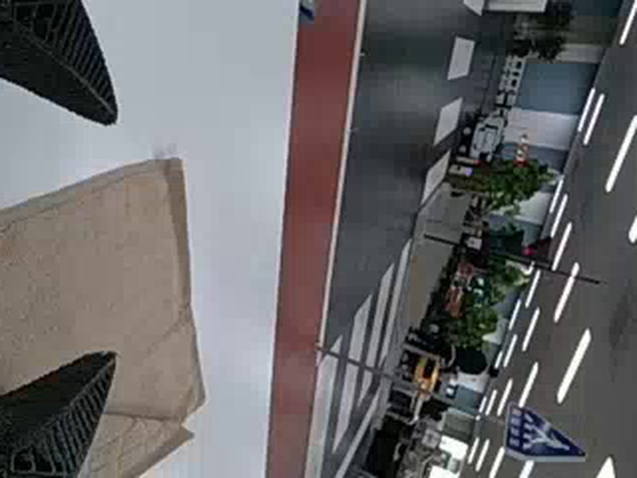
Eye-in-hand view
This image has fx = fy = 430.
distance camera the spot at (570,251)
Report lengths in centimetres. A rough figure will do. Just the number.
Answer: 937
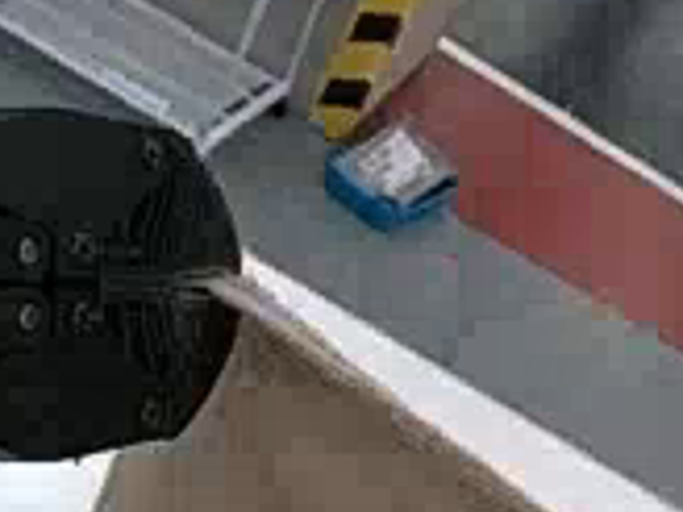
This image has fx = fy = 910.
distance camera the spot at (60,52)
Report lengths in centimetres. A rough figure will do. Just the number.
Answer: 199
